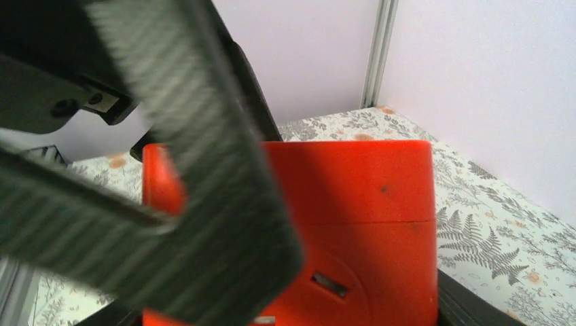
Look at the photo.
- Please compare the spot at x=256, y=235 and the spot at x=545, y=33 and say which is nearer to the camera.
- The spot at x=256, y=235.
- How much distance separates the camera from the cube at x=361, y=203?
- 2.1 inches.
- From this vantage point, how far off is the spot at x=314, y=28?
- 24.7 inches.
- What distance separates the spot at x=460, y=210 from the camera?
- 17.9 inches.
